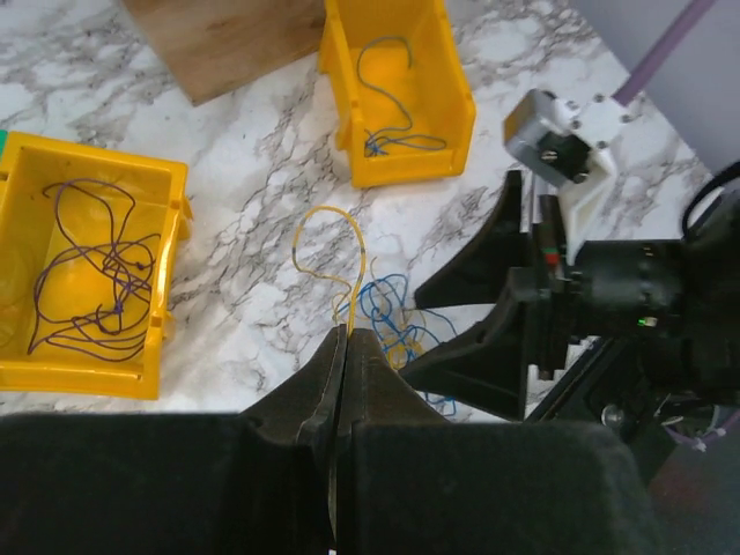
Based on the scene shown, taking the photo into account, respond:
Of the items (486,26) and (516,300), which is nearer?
(516,300)

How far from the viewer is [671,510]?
0.48 meters

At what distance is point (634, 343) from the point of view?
0.50m

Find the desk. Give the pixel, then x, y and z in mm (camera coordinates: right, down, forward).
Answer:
[254,149], at (-116, -131, 443)

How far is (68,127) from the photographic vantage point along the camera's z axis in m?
0.40

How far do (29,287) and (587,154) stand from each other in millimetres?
398

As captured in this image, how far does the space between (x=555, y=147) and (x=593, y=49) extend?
508 mm

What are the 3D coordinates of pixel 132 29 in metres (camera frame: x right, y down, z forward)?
(-0.234, -0.246, 0.435)

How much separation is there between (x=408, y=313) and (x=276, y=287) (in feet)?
0.43

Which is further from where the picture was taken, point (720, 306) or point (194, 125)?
point (194, 125)

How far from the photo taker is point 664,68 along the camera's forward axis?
1.939 feet

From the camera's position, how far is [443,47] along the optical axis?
0.44 metres

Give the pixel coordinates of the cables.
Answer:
(387, 318)

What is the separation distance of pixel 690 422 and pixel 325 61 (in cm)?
56.3

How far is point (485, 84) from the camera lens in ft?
1.75

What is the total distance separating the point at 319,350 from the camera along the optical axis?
0.12 metres

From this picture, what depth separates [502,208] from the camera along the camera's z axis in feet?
0.93

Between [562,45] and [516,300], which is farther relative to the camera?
[562,45]

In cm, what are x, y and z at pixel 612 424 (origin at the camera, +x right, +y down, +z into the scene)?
(25.5, 15.1, 47.9)
